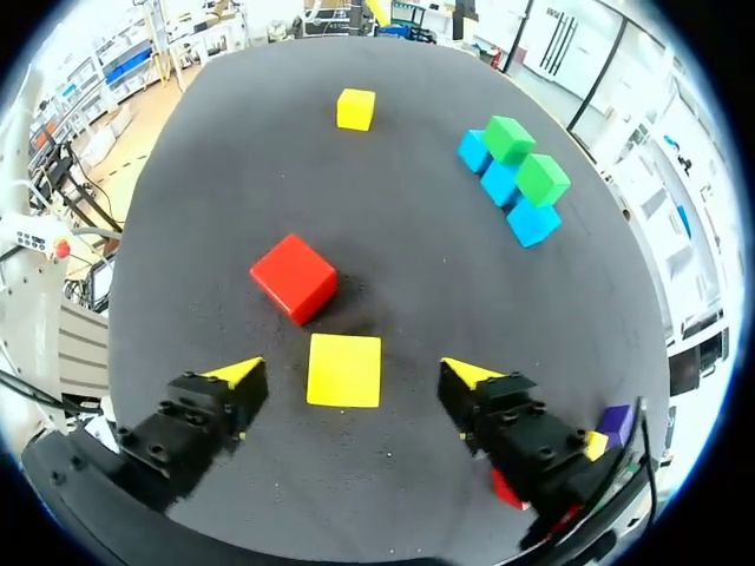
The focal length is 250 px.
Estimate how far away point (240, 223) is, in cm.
15.3
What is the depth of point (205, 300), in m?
0.13
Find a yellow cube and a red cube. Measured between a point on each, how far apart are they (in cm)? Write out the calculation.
Yellow cube: at (342, 369), depth ≈ 9.3 cm
Red cube: at (293, 277), depth ≈ 10.9 cm
Gap across the image ≈ 4.3 cm
Depth gap = 10.9 - 9.3 = 1.6 cm
Distance = √(gap across the image² + depth gap²) = √(4.3² + 1.6²) = 4.6 cm
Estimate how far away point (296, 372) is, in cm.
12.0
